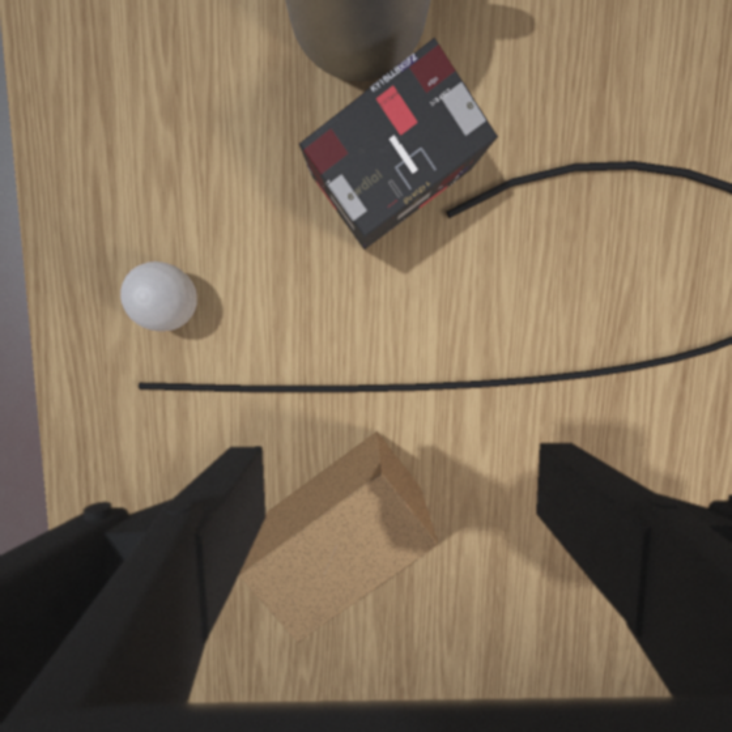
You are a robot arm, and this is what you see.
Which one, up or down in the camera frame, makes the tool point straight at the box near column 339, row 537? down
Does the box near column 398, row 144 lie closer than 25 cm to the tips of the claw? Yep
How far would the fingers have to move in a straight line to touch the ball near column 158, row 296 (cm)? 17.7
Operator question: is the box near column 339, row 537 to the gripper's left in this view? Yep
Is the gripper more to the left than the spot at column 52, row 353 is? Nope
